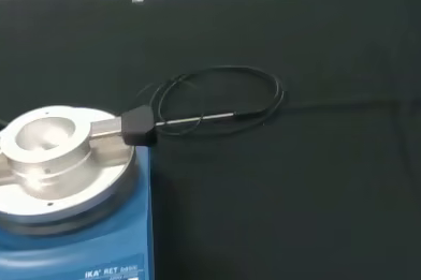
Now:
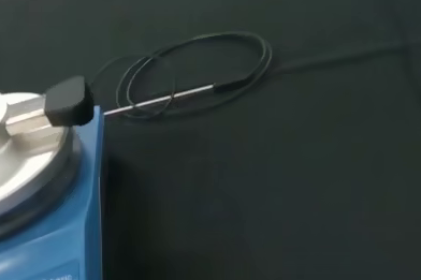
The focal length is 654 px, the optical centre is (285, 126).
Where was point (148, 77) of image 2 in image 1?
[176, 98]
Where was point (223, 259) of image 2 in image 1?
[245, 263]
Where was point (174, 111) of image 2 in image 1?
[200, 131]
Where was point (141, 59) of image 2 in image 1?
[169, 80]
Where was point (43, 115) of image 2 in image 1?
[119, 135]
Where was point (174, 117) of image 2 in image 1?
[200, 137]
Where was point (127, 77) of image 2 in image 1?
[157, 95]
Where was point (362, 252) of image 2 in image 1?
[354, 270]
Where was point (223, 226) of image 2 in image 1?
[245, 237]
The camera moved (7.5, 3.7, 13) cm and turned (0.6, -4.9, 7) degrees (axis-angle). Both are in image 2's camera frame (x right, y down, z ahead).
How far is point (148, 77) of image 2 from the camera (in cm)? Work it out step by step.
In image 1: (176, 98)
Lens distortion: small
Without the rotation = (176, 98) rotated by (-0.6, 4.9, -7) degrees = (231, 115)
Shift in x = 231 - 148 = 83 px
Pixels from centre = 231 - 285 = -54 px
Depth = (focal length * move right - pixels from centre * move ahead) / shift = (654 * 7.5 - (-54) * 13) / 83 = (4905 - (-702)) / 83 = 5607 / 83 = 67.6 cm
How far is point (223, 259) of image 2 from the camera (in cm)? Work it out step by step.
In image 1: (245, 263)
Lens distortion: small
Without the rotation = (245, 263) rotated by (-0.6, 4.9, -7) degrees = (318, 271)
Shift in x = 318 - 223 = 95 px
Pixels from centre = 318 - 285 = 33 px
Depth = (focal length * move right - pixels from centre * move ahead) / shift = (654 * 7.5 - 33 * 13) / 95 = (4905 - 429) / 95 = 4476 / 95 = 47.1 cm
